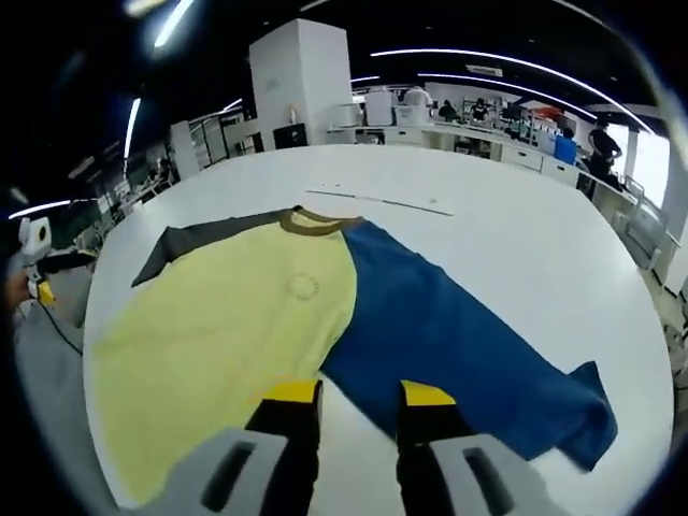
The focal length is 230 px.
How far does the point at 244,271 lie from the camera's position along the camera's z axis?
0.24 m

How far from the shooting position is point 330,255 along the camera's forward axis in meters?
0.25

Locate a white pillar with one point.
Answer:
[306, 81]

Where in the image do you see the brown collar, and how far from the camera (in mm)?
(312, 221), 316 mm

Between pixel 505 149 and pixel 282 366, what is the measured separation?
7.322ft

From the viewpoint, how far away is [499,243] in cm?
25.7

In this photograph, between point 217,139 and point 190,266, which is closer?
point 190,266

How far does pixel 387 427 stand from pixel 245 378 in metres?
0.11

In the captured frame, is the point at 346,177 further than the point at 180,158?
No

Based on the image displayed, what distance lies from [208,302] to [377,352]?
185 mm

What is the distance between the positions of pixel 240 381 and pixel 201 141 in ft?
22.51

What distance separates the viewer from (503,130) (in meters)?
3.61

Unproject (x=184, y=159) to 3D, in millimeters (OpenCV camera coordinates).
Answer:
(-4450, -3057, 4101)

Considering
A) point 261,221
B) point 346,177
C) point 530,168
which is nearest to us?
point 261,221

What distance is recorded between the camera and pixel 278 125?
2.32m

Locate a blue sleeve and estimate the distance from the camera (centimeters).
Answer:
(452, 333), 15.9 centimeters

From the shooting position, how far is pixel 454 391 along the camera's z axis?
124 mm

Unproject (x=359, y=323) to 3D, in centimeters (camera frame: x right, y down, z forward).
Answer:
(0.4, 3.7, 17.6)

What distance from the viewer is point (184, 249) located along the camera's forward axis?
0.31 meters

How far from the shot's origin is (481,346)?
146 mm
